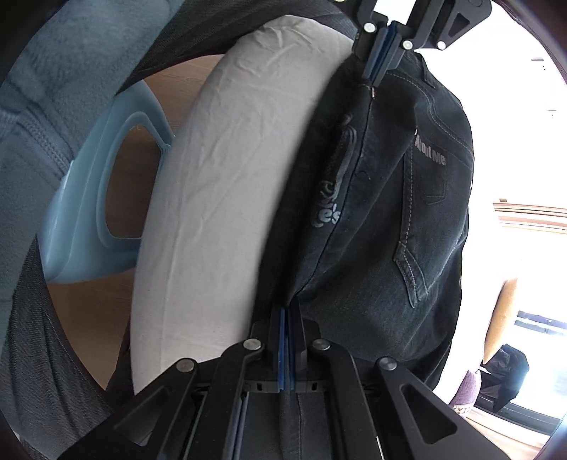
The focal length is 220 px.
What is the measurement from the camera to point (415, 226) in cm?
14.9

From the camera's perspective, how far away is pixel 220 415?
0.142 ft

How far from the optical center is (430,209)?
5.87 inches

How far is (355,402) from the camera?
4.7 centimetres

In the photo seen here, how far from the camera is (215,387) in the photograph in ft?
0.18

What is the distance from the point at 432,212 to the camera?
14.9cm

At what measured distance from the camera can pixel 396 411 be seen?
0.04 m

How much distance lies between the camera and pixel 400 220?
0.15 meters
